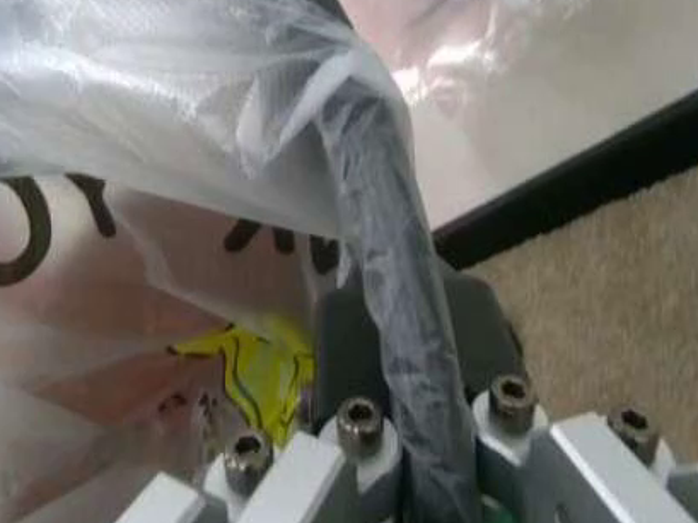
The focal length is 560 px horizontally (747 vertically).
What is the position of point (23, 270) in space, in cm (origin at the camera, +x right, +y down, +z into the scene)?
(-9.6, 0.2, 15.9)

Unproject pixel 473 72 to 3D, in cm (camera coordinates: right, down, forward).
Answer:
(8.0, -9.1, 36.1)

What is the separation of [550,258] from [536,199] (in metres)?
0.044

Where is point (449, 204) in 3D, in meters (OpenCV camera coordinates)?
(0.101, -0.043, 0.562)

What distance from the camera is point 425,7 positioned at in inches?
14.35

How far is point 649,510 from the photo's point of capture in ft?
0.225

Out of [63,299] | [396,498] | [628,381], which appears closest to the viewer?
[396,498]

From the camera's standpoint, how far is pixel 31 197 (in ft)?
0.506

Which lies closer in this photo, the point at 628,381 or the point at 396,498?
the point at 396,498

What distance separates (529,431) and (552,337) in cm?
42.4

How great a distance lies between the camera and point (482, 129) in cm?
50.2

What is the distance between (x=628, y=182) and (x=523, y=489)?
1.521 ft

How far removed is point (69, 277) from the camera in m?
0.163

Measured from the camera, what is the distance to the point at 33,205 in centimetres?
15.5

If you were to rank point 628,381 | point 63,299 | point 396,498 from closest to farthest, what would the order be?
point 396,498, point 63,299, point 628,381

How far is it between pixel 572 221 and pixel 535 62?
5.26 inches

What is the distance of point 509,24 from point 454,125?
0.534ft

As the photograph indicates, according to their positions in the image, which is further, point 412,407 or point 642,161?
point 642,161

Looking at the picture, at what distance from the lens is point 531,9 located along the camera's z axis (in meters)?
0.336

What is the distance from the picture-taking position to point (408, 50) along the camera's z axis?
1.260 feet

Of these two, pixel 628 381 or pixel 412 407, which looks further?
pixel 628 381

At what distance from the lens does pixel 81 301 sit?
0.167 m
